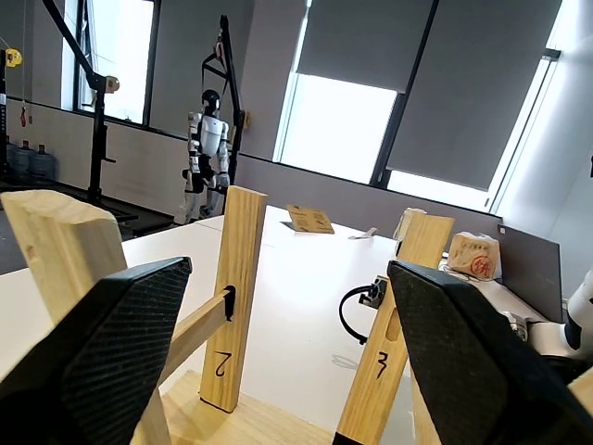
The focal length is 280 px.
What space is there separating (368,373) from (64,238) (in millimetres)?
232

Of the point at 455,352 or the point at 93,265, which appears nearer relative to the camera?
the point at 455,352

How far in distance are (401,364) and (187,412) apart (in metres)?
0.205

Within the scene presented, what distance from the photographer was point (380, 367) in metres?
0.238

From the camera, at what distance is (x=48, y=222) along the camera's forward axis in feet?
0.281

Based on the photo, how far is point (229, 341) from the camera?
0.253m

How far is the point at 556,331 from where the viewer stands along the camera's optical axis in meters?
0.343

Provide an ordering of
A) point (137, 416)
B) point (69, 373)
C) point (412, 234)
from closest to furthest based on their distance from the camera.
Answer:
point (69, 373) → point (137, 416) → point (412, 234)

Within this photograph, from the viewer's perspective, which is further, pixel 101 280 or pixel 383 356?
pixel 383 356

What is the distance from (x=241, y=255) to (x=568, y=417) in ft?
0.657

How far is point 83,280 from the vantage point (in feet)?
0.307

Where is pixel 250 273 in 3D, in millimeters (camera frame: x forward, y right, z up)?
(227, -37, -24)

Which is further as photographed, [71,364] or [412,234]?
[412,234]

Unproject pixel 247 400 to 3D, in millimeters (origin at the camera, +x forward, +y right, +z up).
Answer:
(308, -53, -171)

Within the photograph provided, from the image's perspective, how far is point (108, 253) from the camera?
9.7cm

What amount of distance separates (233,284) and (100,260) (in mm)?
140

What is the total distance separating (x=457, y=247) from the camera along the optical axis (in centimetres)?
104.9

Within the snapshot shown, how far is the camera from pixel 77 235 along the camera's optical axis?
0.289ft

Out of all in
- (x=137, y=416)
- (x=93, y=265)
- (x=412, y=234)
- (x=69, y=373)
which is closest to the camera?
(x=69, y=373)

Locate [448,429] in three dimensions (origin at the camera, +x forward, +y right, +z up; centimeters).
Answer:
(6.4, 3.5, -4.2)

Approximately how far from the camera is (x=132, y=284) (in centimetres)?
6.7

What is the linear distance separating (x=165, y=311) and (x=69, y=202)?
0.168 ft
